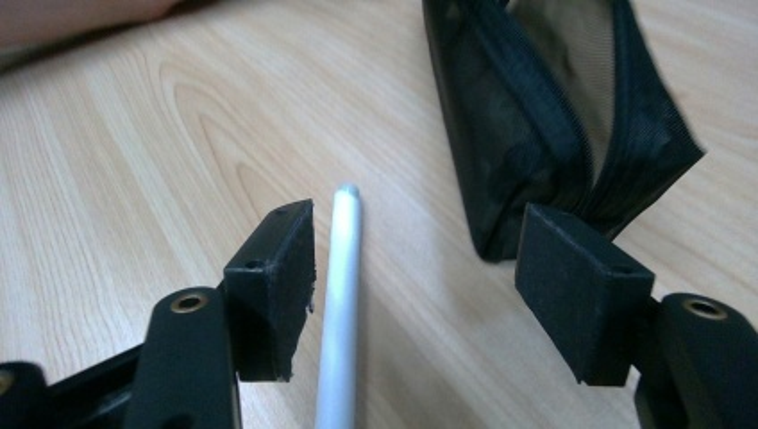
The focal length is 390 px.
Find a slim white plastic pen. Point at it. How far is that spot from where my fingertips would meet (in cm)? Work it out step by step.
Where the fingertips would meet: pixel (408, 244), depth ~ 11.2 cm
Slim white plastic pen: pixel (335, 410), depth ~ 12.4 cm
Ahead = object depth - fingertip depth = 12.4 - 11.2 = 1.2 cm
Right of the fingertips ~ -2.3 cm
Down from the fingertips ~ 5.4 cm
Distance = sqrt(ahead**2 + right**2 + down**2) = sqrt(1.2**2 + (-2.3)**2 + 5.4**2) = 6.0 cm
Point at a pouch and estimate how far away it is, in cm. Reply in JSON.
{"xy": [569, 138], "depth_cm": 11.4}
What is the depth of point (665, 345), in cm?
6.2
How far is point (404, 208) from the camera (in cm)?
18.1
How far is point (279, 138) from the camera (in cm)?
21.1
